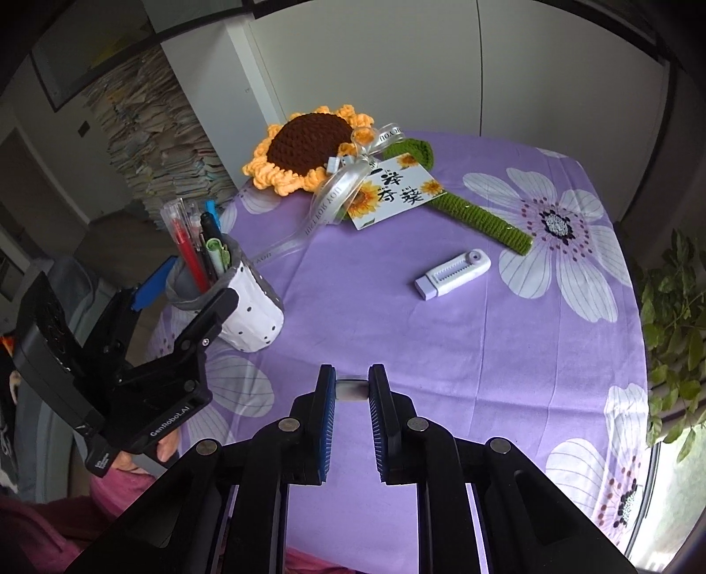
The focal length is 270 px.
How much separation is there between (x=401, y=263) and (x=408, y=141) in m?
0.203

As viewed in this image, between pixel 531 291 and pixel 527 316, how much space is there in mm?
30

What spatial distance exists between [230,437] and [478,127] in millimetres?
761

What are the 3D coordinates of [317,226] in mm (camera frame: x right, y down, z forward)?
(-38, -85, 300)

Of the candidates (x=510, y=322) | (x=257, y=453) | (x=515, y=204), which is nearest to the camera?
(x=257, y=453)

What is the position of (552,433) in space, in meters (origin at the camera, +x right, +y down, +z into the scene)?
(0.164, 0.107, 0.157)

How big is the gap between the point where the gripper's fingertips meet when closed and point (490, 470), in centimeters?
8.1

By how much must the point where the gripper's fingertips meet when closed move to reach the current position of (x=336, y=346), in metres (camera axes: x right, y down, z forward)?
(-0.014, 0.003, 0.108)

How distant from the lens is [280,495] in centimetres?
5.4

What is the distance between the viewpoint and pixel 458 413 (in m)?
0.188

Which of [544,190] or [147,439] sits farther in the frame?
[544,190]

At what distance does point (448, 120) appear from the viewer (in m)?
0.527

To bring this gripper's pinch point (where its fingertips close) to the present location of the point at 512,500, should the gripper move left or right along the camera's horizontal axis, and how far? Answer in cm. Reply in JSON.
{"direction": "right", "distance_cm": 3.9}

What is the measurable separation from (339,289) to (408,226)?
0.356ft

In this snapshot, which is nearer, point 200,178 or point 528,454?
point 528,454

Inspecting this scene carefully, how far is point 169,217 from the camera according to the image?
0.152 metres

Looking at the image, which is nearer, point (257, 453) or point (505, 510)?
point (505, 510)

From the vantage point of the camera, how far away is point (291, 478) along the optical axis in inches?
2.62

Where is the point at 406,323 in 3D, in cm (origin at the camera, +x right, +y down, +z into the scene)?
(4.9, 1.9, 23.6)

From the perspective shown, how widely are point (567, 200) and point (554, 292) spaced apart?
0.171 meters

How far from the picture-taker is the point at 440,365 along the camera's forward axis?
0.690 ft

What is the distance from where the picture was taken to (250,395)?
22.9 cm

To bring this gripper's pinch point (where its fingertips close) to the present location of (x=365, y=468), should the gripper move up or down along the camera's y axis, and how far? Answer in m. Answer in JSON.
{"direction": "down", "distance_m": 0.091}

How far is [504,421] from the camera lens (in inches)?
6.89

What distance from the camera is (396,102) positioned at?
524 mm

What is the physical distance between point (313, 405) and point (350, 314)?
0.161 m

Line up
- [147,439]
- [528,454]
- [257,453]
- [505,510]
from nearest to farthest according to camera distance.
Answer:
[505,510] < [257,453] < [147,439] < [528,454]
